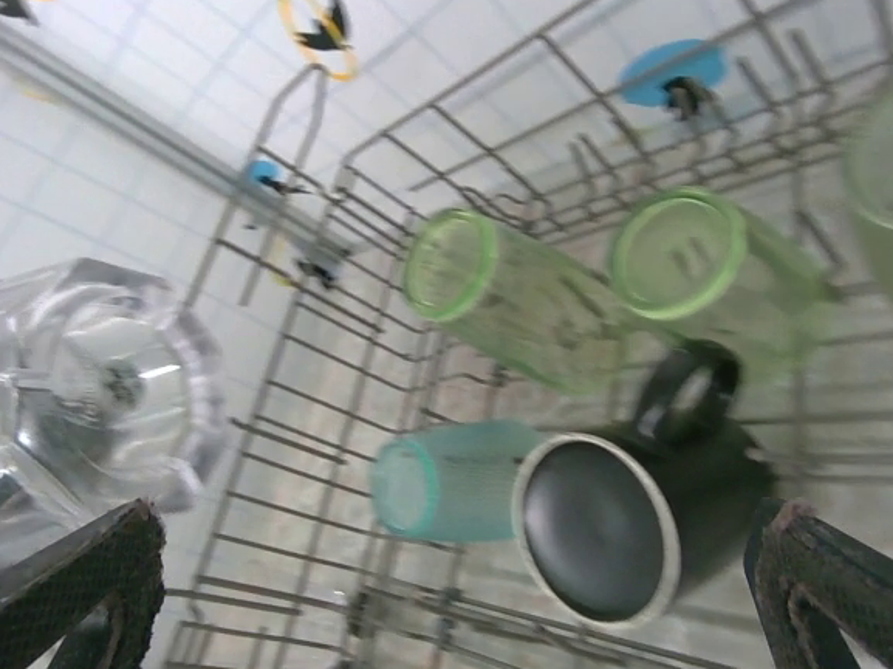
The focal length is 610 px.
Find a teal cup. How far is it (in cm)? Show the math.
Position in the image: (449, 479)
Opposite edges: (456, 423), (456, 542)
Size in the image = 542 − 423 = 119 px
Real size ≈ 6.9 cm
Distance from the camera = focal length × real size ÷ size in the image = 610 × 6.9 ÷ 119 = 35.4 cm
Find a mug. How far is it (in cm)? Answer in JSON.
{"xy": [635, 521], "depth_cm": 23.5}
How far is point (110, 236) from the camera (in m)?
0.747
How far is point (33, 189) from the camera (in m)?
0.699
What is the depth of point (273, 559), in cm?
65.6
